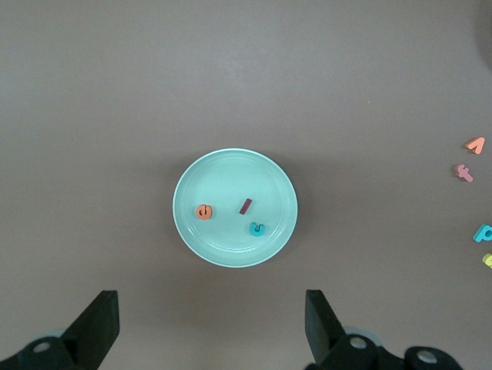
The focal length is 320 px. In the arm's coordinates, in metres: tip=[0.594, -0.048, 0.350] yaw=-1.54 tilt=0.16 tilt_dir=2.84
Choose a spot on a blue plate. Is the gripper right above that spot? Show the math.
Blue plate: pixel (227, 177)
Going straight down, the gripper lands at: (237, 163)
Gap right in the image ≈ -0.017 m
Gap up in the image ≈ -0.023 m
Image right, in the arm's axes = (cos(yaw), sin(yaw)) = (cos(-1.54), sin(-1.54)) = (0.031, -1.000)
Image up, in the arm's axes = (-sin(yaw), cos(yaw)) = (1.000, 0.031)
Move = gap right × image right + gap up × image up = -0.017 × (0.031, -1.000) + (-0.023) × (1.000, 0.031) = (-0.024, 0.016) m
Goal = tip + move = (0.594, -0.048) + (-0.024, 0.016) = (0.570, -0.032) m
Distance to move = √((-0.024)² + 0.016²) = 0.029 m
Lined up (within 0.02 m)? 0.029 ≥ 0.02, so no
